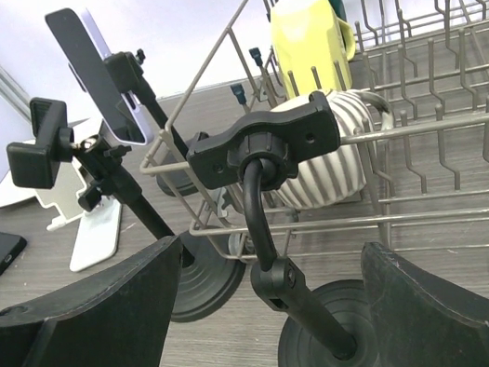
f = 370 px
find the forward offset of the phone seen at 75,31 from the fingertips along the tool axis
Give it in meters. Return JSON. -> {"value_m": 0.266}
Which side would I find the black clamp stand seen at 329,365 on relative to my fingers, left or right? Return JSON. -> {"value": "right"}
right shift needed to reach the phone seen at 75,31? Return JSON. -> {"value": false}
